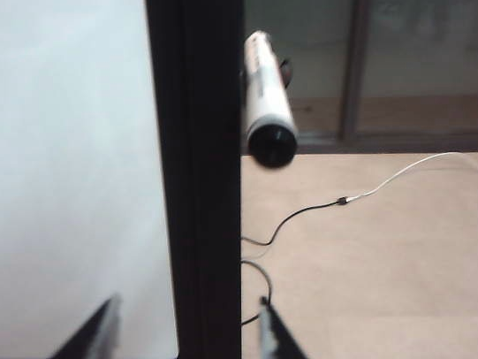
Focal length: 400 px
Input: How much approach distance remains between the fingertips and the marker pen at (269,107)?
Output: 0.055 metres
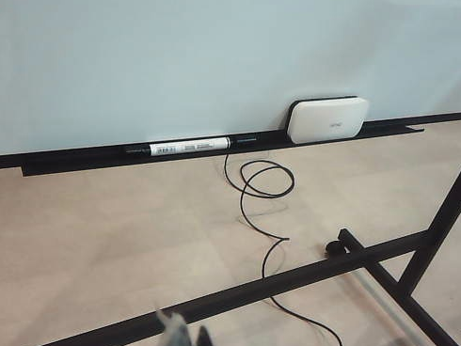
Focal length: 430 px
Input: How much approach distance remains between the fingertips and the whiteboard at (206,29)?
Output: 0.424 metres
